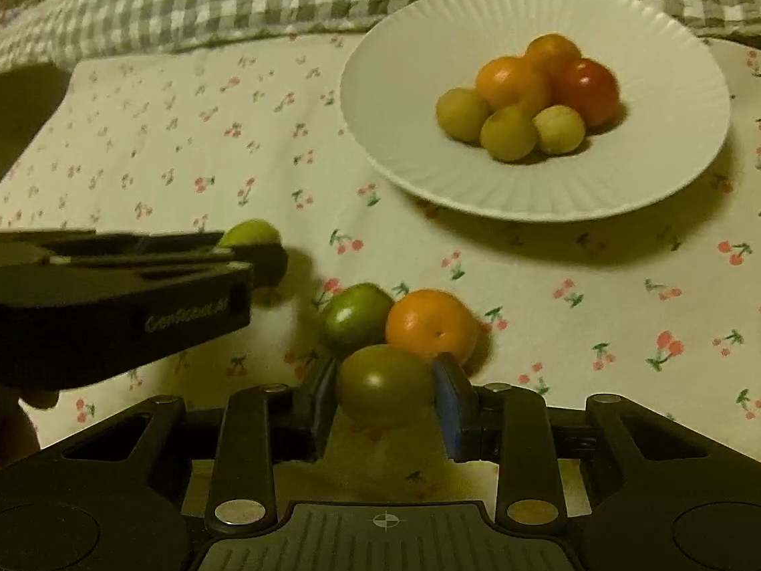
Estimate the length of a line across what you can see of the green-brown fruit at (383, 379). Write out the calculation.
Physical size ≈ 2.2 cm
Endpoints: (378, 344), (391, 426)
Size in pixels = sqrt((391 - 378)^2 + (426 - 344)^2) = 83 px
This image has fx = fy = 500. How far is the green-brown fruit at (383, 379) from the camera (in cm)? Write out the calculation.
Distance from the camera = focal length * physical size / size in pixels = 500 * 2.2 / 83 = 13.3 cm
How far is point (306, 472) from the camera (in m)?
0.183
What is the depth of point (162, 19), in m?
0.406
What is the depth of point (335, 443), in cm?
18.9
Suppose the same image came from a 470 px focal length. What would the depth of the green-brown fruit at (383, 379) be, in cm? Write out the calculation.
Distance from the camera = focal length * physical size / size in pixels = 470 * 2.2 / 83 = 12.5 cm
